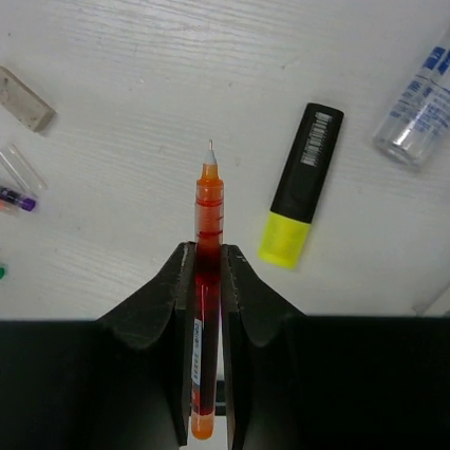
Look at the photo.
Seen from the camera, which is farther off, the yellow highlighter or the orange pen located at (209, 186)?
The yellow highlighter.
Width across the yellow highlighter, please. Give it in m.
About 0.025 m.
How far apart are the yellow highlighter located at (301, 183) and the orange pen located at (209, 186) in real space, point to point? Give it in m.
About 0.135 m.
